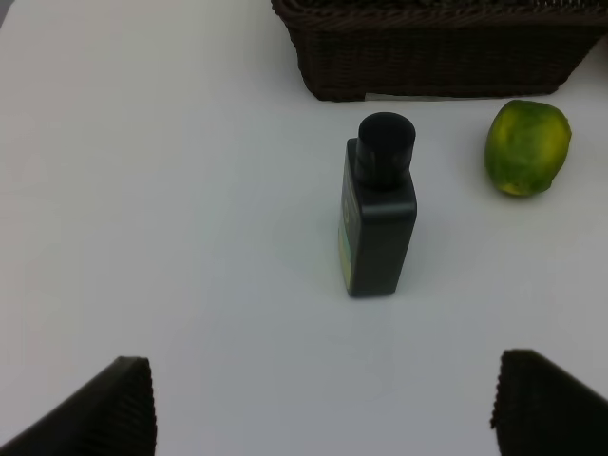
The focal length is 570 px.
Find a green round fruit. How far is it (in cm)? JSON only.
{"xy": [527, 148], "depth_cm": 43.4}
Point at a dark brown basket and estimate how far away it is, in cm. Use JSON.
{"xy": [437, 48], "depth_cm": 47.4}
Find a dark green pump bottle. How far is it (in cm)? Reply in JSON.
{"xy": [377, 212], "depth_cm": 33.4}
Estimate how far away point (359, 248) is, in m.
0.359
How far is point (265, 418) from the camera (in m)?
0.361
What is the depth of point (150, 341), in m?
0.391
